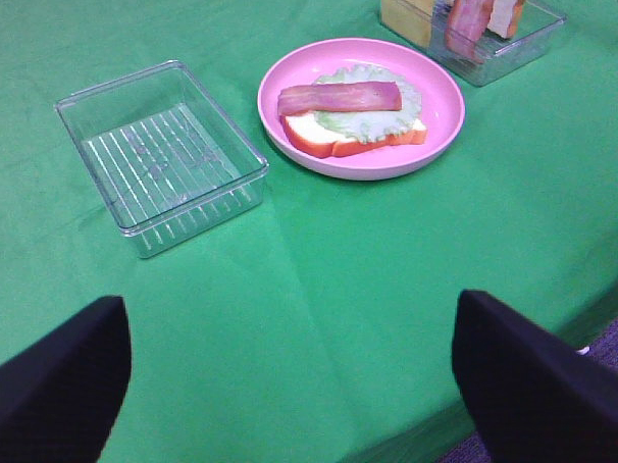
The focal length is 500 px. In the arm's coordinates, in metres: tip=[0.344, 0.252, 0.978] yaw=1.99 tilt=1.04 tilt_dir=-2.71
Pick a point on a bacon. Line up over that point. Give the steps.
Bacon: pixel (374, 95)
Spot straight below the gripper: below the image
Gap right in the image ≈ 0.091 m
Gap up in the image ≈ 0.351 m
Image right, in the arm's axes = (cos(yaw), sin(yaw)) = (cos(1.99), sin(1.99)) = (-0.407, 0.913)
Image up, in the arm's axes = (-sin(yaw), cos(yaw)) = (-0.913, -0.407)
Move = gap right × image right + gap up × image up = 0.091 × (-0.407, 0.913) + 0.351 × (-0.913, -0.407) = (-0.357, -0.060) m
Goal = tip + move = (0.344, 0.252) + (-0.357, -0.060) = (-0.013, 0.192) m
Distance to move = √((-0.357)² + (-0.060)²) = 0.362 m
Lined up to begin with (within 0.02 m)? 0.362 ≥ 0.02, so no
